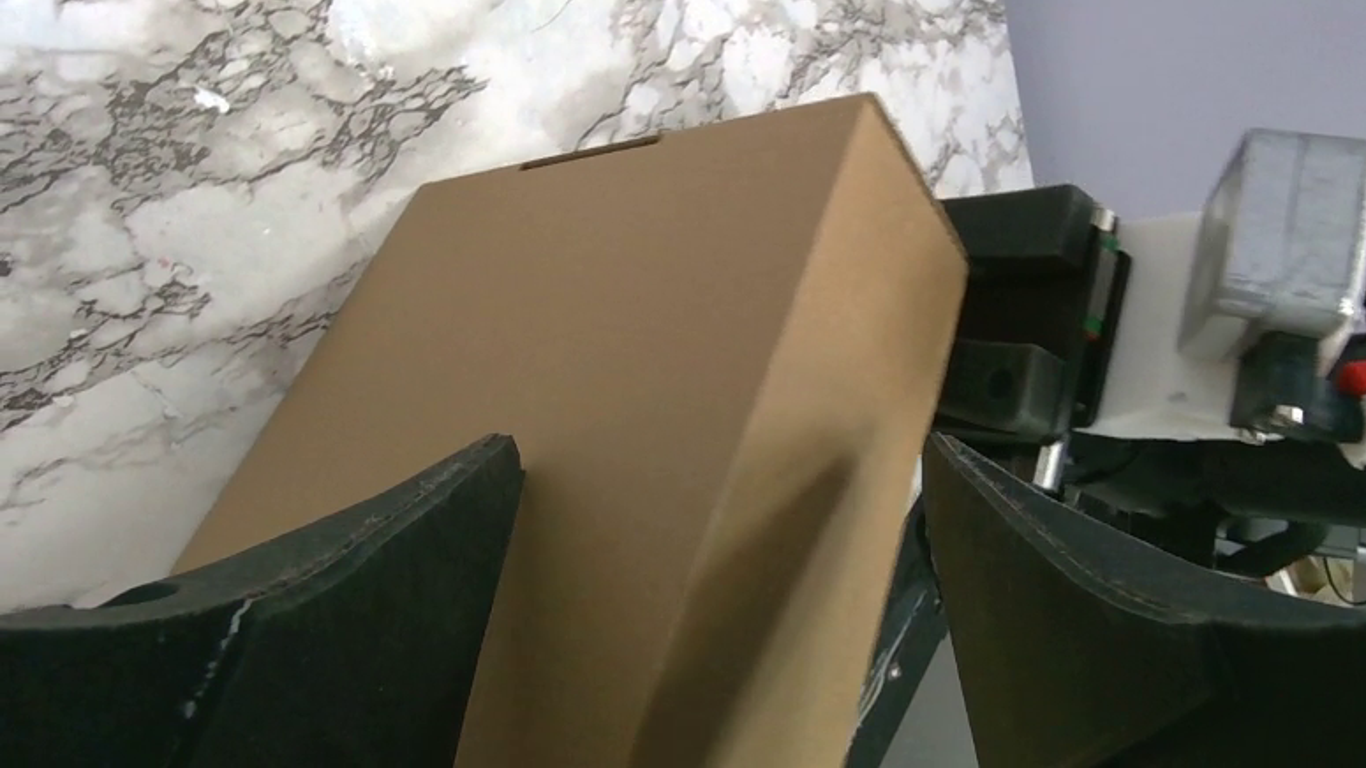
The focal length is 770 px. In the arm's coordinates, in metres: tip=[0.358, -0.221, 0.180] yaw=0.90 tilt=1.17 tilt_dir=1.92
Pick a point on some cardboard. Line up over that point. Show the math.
Cardboard: at (661, 302)
Going straight down, the gripper lands at: (717, 450)
Error right in the picture: about -0.001 m
Error up in the picture: about 0.031 m
Picture right, in the arm's axes = (cos(yaw), sin(yaw)) = (cos(0.90), sin(0.90)) = (0.622, 0.783)
Picture up, in the arm's axes = (-sin(yaw), cos(yaw)) = (-0.783, 0.622)
Move = error right * picture right + error up * picture up = -0.001 * (0.622, 0.783) + 0.031 * (-0.783, 0.622) = (-0.025, 0.018) m
New position = tip + move = (0.358, -0.221) + (-0.025, 0.018) = (0.333, -0.203) m
Distance to move = sqrt((-0.025)^2 + 0.018^2) = 0.031 m
Lined up before the move (within 0.02 m)? 0.031 >= 0.02, so no
